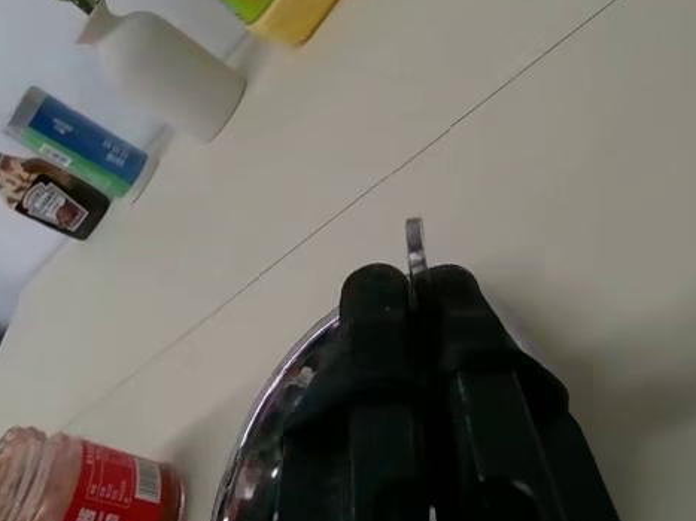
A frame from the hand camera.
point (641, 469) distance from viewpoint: 14.3cm
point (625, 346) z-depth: 16.1cm
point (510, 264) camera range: 20.6cm
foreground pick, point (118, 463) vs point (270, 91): Point (118, 463)
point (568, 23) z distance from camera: 24.9cm
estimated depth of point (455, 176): 25.6cm
